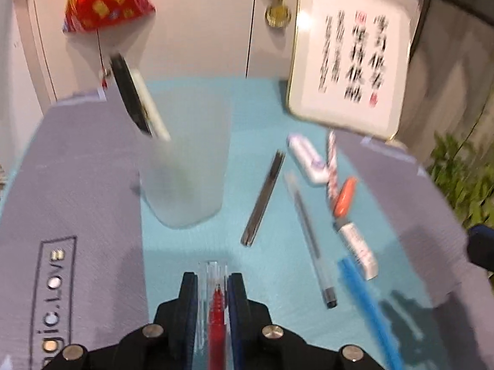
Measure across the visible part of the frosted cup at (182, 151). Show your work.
Real size ~ 11.9 cm
Opposite edges: (176, 227), (189, 85)
Apparent size = sqrt((189 - 176)**2 + (227 - 85)**2) = 143 px
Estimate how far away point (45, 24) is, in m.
0.395
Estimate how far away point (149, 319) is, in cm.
17.5
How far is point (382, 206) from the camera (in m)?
0.257
